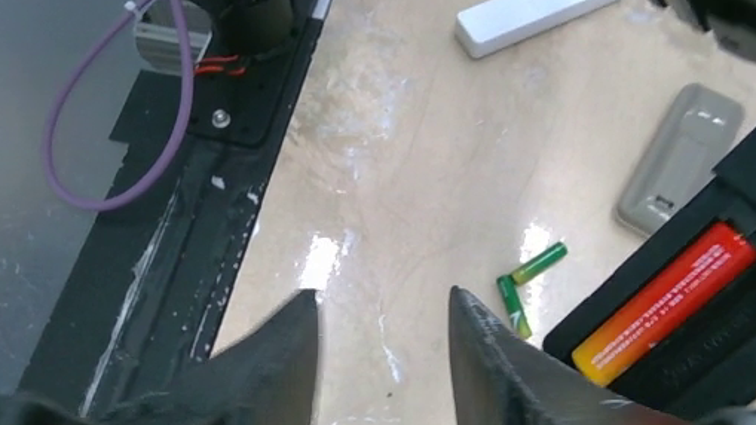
Is the white remote located left or right of the gripper in the camera view?

right

Which way does the red-and-yellow battery have to go in the picture to reach the white remote? Up or down?

up

Imagine the robot picked up the white remote and placed it at the red-and-yellow battery. Would it have moved the object closer to the camera or farther from the camera?

closer

hey, quick one: which side does the red-and-yellow battery need to scoot toward to be centred horizontally in the picture?

left

